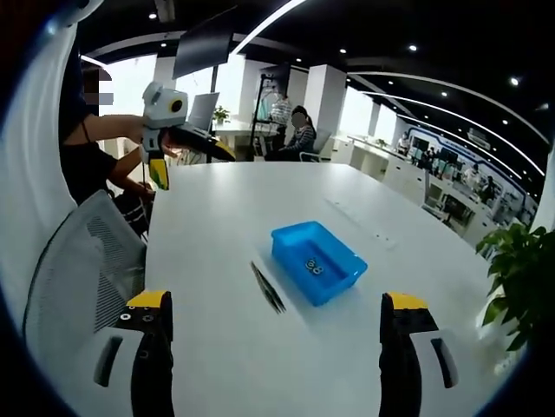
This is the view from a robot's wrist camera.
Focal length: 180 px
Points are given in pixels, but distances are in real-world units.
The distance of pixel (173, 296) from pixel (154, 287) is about 1.6 inches.
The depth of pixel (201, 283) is 11.0 inches.
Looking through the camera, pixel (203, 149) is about 11.5 inches away.
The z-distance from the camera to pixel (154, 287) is 9.6 inches.
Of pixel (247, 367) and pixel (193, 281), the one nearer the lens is pixel (247, 367).
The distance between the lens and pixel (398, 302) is 3.2 inches.
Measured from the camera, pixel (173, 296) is 9.5 inches away.
